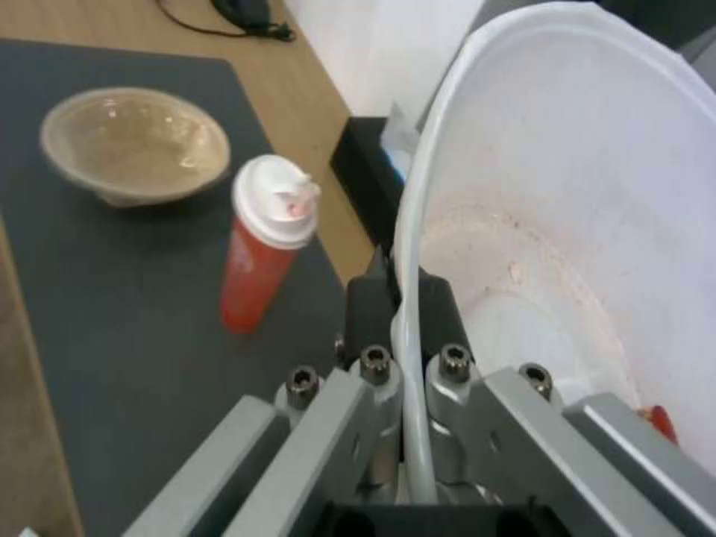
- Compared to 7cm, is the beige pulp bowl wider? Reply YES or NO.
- YES
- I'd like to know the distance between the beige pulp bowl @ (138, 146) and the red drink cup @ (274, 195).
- approximately 28.6cm
